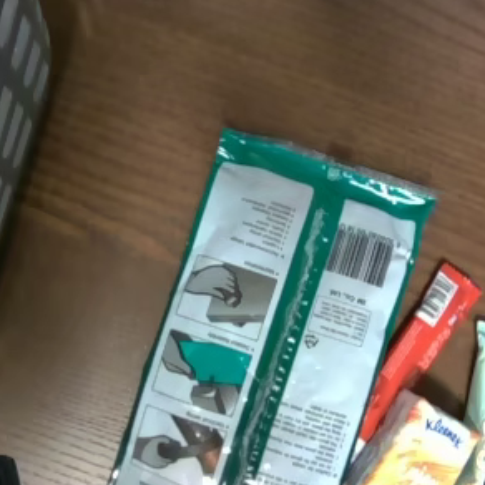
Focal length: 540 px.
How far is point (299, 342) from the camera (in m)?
0.323
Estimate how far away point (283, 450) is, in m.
0.321
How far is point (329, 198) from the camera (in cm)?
33.0
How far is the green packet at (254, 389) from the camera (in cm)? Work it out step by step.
Actual size ≈ 13.1 cm
Edge pixels: (151, 356), (359, 424)
Apparent size = √((359 - 151)² + (424 - 356)²) = 219 px
Distance from the camera = focal length × actual size / apparent size = 540 × 13.1 / 219 = 32.3 cm
